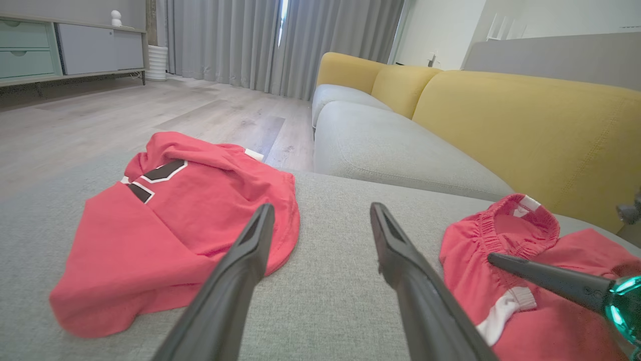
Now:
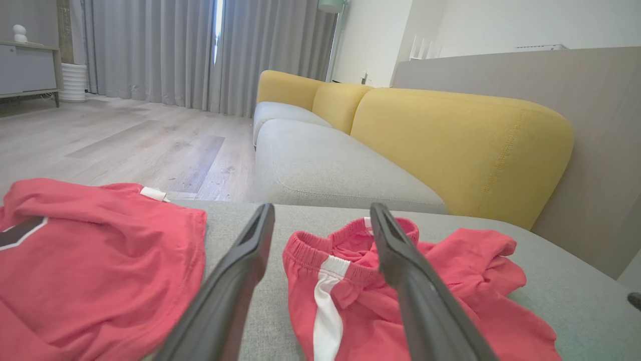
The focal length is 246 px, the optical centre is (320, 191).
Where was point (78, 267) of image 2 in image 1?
[212, 202]
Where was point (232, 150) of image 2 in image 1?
[291, 131]
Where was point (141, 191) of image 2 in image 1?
[245, 151]
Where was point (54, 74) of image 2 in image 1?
[142, 55]
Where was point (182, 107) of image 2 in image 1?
[247, 88]
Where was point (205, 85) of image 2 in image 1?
[268, 68]
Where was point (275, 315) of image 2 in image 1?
[363, 264]
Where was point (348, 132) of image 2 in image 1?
[410, 117]
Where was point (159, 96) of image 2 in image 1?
[228, 77]
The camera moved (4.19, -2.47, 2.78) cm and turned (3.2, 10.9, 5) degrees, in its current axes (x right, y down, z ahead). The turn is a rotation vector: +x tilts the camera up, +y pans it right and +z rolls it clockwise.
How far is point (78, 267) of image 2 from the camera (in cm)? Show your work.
In image 1: (212, 202)
Lens distortion: too large to triangulate
Depth: about 17.6 cm
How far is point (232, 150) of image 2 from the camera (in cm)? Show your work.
In image 1: (291, 131)
Lens distortion: small
Without the rotation = (291, 131) rotated by (-3.2, -10.9, -5) degrees = (238, 148)
Disparity in x = 238 - 232 = 6 px, too small to triangulate
Depth: about 189.6 cm
